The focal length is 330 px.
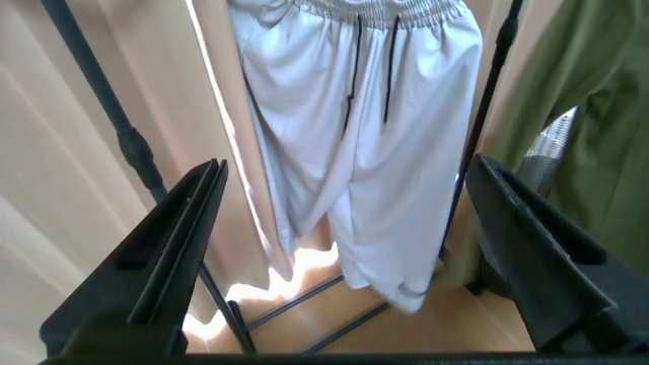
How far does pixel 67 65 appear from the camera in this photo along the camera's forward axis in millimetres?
468

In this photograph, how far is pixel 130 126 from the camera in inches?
16.71

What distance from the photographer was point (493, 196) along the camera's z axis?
0.124 metres

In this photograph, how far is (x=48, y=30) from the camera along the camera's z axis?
17.07 inches
